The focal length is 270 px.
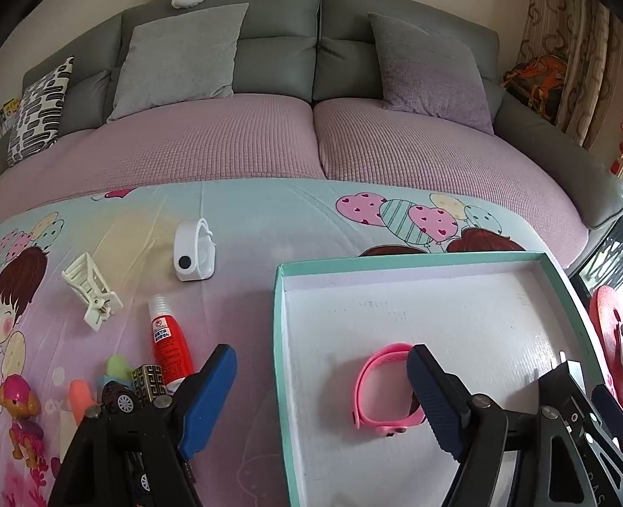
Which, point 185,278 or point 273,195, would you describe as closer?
point 185,278

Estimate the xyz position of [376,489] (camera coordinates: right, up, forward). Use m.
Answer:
(0.038, -0.139, 0.107)

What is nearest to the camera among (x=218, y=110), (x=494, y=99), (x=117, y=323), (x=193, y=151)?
(x=117, y=323)

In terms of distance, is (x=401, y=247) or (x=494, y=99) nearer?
(x=401, y=247)

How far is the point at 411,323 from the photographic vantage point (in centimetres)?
18.6

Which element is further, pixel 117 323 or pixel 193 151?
pixel 193 151

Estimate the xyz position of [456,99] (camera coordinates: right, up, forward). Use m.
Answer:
(0.426, 0.476, 0.611)

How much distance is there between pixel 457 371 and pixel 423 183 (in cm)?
31.5

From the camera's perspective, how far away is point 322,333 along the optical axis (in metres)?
0.18

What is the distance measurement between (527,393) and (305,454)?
0.18 metres

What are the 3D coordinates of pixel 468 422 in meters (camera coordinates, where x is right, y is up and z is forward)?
(0.050, -0.052, 0.060)

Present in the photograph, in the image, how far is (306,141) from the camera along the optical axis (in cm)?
47.1

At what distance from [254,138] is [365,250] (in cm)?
30.9

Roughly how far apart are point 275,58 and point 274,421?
0.91m

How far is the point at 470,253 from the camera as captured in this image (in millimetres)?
201

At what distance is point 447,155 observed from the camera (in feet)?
1.42

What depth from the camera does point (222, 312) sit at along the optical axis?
190 millimetres

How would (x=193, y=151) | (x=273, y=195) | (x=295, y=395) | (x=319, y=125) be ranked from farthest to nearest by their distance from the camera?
(x=319, y=125)
(x=193, y=151)
(x=273, y=195)
(x=295, y=395)

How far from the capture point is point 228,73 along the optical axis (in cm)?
60.4

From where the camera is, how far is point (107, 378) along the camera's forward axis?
11.9cm

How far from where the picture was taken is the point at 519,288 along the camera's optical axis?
213 millimetres

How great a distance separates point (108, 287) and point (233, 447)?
0.18 m

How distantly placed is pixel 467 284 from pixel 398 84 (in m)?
0.64
